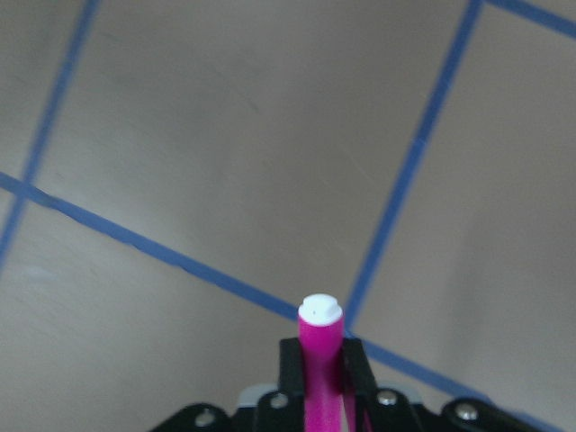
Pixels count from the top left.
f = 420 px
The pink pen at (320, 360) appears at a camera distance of 13.6 cm.
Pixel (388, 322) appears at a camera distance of 27.9 cm.
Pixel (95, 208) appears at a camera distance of 29.1 cm.
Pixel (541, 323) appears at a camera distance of 27.3 cm.
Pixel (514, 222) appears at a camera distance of 27.3 cm.
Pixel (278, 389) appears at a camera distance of 11.9 cm.
